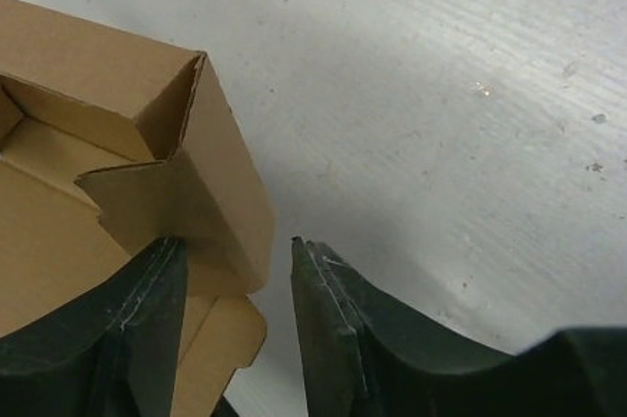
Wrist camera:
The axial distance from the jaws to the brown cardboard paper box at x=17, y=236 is 1.1 inches.
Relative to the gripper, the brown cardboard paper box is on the left.
